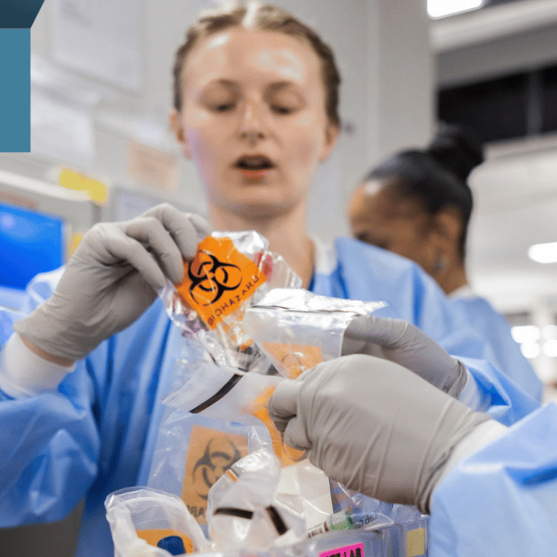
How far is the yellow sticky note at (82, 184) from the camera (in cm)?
217.6
